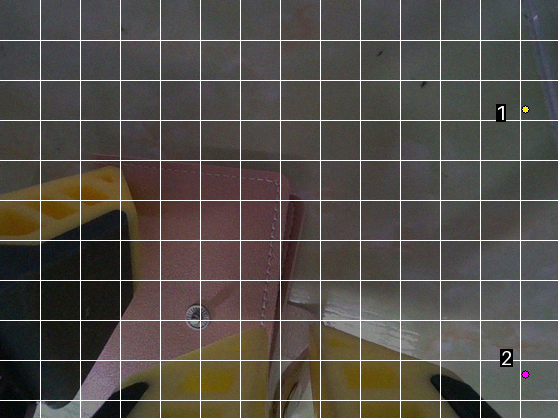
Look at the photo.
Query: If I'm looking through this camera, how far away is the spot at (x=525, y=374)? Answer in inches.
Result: 4.6 inches
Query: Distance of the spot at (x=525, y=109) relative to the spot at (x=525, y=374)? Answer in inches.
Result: 3.5 inches
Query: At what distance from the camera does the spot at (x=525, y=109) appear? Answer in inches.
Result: 4.0 inches
